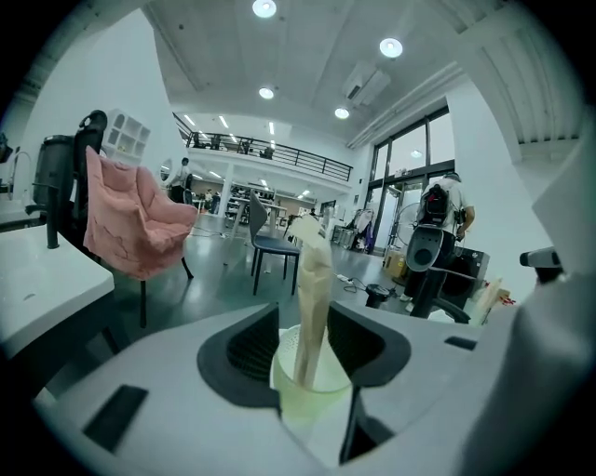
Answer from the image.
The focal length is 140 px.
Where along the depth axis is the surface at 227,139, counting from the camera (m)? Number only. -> 5.196
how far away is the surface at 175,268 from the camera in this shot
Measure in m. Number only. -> 1.041
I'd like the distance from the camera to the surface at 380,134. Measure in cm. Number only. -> 406.3
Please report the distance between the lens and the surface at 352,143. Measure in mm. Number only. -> 5507
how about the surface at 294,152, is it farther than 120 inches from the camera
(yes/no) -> yes
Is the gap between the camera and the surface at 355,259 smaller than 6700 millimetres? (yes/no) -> yes
